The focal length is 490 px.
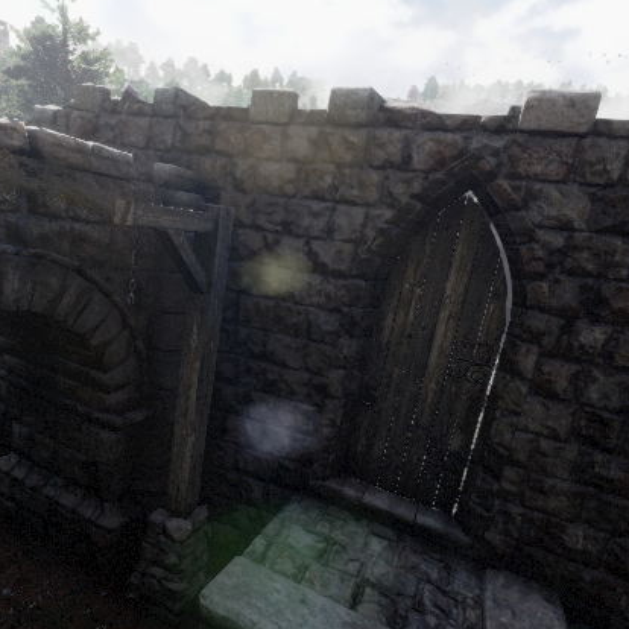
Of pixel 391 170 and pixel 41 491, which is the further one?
pixel 41 491

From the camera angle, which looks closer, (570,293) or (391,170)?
(570,293)

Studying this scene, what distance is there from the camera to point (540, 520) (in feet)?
17.4

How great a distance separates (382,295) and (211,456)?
10.7 ft

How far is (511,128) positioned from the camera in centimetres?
499

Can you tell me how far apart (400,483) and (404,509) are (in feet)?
1.10

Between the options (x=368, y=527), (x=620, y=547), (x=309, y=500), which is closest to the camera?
(x=620, y=547)

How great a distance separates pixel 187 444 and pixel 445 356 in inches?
124

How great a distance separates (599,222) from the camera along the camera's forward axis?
15.9 ft

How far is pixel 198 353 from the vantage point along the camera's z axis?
5186 mm

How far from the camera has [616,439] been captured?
196 inches

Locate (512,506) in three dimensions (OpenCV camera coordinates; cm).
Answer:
(214, 211, 538)

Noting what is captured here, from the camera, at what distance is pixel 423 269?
18.9 feet

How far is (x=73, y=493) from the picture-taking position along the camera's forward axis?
20.0ft

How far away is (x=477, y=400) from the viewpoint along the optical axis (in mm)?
5706

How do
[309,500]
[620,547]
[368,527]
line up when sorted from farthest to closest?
[309,500], [368,527], [620,547]

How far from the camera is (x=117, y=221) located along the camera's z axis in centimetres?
387

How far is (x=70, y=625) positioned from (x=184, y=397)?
9.39 ft

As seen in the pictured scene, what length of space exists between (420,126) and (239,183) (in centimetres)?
221

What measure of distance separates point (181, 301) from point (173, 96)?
8.54 ft

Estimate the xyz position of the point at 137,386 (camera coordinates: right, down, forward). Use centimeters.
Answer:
(-224, 92, 593)

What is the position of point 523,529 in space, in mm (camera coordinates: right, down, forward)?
(2254, 2350, 5360)

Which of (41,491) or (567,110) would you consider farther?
(41,491)
